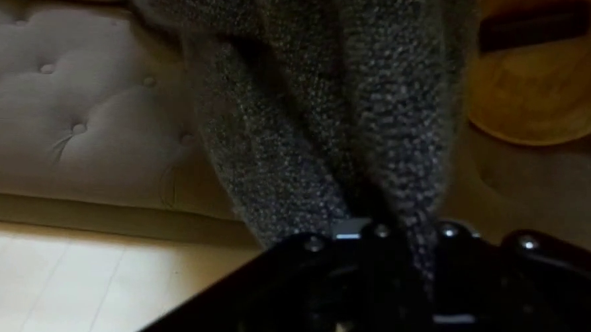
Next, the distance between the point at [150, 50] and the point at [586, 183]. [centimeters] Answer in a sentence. I get 73.9cm.
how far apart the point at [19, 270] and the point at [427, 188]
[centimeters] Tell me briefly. Straight line: 74.9cm.
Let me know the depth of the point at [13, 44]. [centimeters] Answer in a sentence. It's roughly 80.9cm from the lens.
